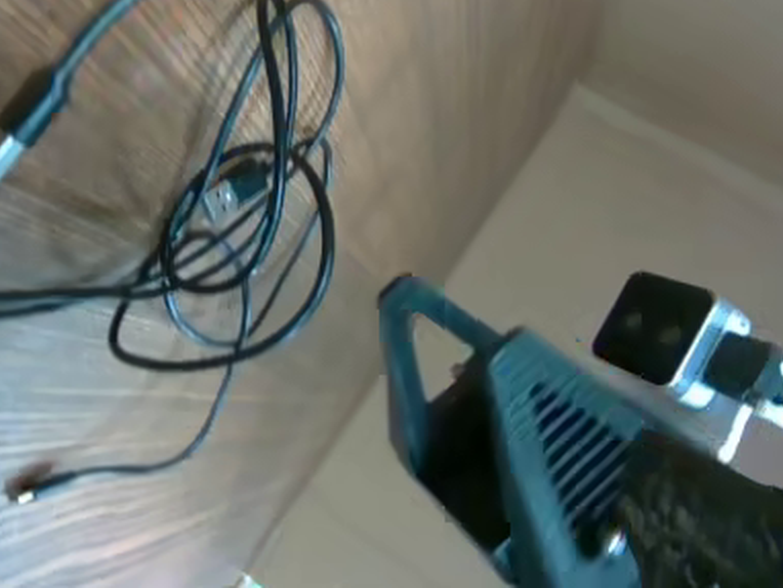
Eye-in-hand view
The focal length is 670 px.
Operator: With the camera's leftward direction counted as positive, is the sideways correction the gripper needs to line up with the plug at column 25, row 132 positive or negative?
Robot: Positive.
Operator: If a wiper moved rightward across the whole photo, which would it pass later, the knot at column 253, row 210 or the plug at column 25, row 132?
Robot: The knot.
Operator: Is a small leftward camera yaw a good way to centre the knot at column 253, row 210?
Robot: Yes.
